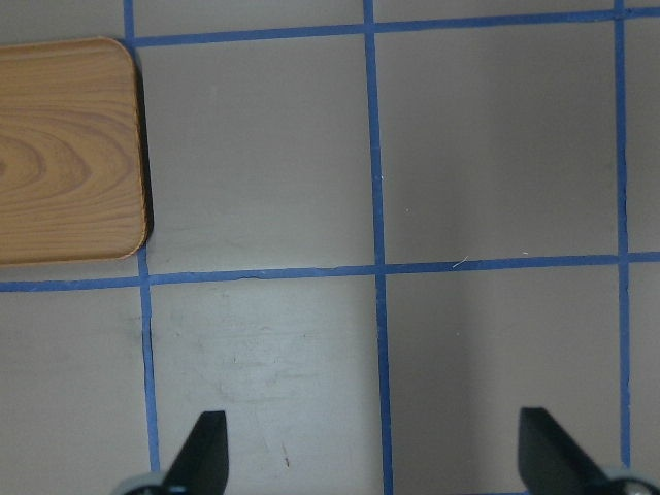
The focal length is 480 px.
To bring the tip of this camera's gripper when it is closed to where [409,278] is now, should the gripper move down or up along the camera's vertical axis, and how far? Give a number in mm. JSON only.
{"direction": "up", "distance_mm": 26}

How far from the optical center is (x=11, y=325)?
1.624ft

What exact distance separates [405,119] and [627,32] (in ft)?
0.76

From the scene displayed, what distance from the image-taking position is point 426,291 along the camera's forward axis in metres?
0.48

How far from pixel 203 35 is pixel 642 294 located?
0.51m

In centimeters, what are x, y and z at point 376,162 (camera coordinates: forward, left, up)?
(47.8, -4.2, 8.4)

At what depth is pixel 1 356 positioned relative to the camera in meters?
0.50

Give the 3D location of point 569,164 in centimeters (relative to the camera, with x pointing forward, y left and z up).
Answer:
(47.2, -23.3, 8.1)

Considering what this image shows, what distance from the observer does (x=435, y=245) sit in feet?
1.57

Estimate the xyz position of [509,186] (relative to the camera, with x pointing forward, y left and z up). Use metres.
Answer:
(0.475, -0.174, 0.060)

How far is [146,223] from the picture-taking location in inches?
18.87

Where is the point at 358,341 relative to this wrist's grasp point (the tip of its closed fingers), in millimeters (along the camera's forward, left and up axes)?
(325, -12, -38)

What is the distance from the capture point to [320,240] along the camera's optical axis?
483 millimetres

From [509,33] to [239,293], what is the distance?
37.3 centimetres

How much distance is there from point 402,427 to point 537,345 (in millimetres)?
160

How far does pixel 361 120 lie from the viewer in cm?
47.7

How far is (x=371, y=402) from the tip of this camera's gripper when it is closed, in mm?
343

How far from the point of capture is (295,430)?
0.49 m

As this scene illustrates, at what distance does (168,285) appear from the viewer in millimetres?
489

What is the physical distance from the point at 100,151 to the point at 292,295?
0.797ft

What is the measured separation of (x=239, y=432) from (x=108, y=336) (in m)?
0.17

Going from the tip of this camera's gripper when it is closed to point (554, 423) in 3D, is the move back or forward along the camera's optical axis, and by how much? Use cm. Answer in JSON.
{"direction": "back", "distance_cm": 2.7}
